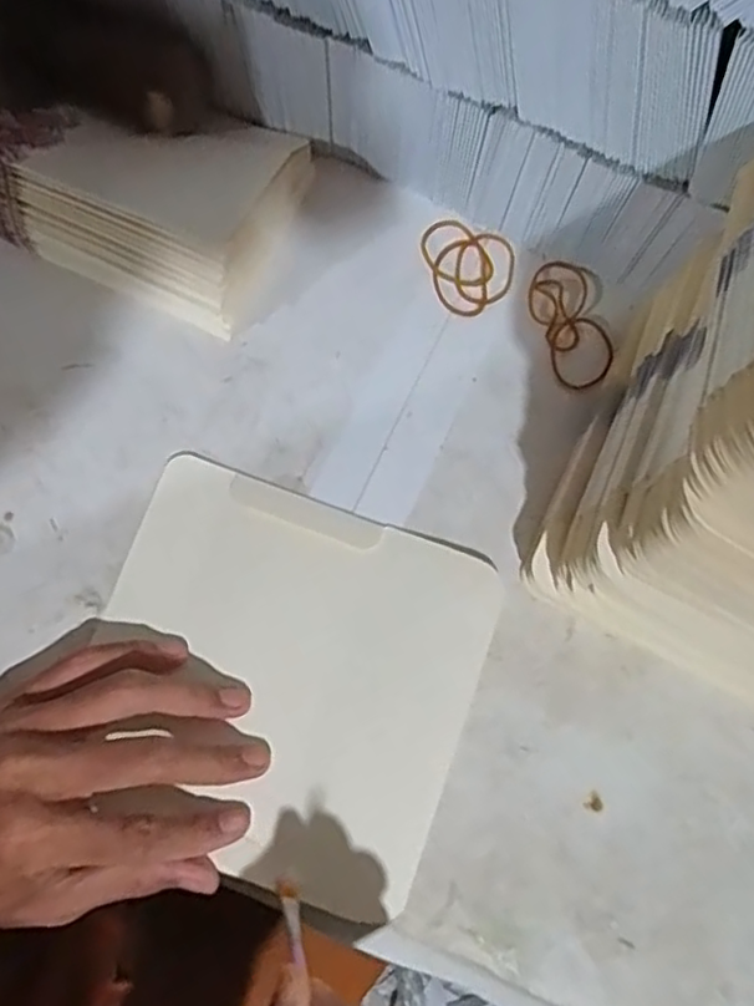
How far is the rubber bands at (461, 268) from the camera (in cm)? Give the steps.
Edge pixels: (457, 220), (457, 316)
Actual size ≈ 5.0 cm
Size in pixels = 316 - 220 = 96 px
Focal length ≈ 760 px
Depth = focal length * actual size / size in pixels = 760 * 5.0 / 96 = 39.6 cm
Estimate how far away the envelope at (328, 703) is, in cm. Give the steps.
Edge pixels: (346, 512), (220, 873)
Actual size ≈ 17.2 cm
Size in pixels = sqrt((346 - 220)^2 + (873 - 512)^2) = 382 px
Depth = focal length * actual size / size in pixels = 760 * 17.2 / 382 = 34.2 cm
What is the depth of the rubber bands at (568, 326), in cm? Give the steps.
Edge pixels: (555, 261), (585, 391)
Actual size ≈ 6.9 cm
Size in pixels = sqrt((585 - 555)^2 + (391 - 261)^2) = 133 px
Depth = focal length * actual size / size in pixels = 760 * 6.9 / 133 = 39.4 cm
